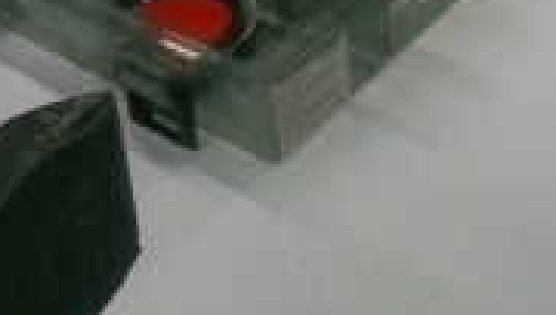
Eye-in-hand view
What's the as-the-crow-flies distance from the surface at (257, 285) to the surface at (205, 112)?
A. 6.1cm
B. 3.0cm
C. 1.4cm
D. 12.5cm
A
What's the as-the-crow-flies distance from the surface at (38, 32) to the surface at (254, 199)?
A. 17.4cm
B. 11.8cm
B
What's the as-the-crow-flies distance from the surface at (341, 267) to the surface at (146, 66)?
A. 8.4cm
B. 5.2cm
A
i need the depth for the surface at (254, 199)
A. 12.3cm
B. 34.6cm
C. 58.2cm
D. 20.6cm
D
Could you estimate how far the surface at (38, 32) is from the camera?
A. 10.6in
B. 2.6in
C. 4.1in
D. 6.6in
A
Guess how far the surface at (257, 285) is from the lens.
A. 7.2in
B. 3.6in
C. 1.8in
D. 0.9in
A
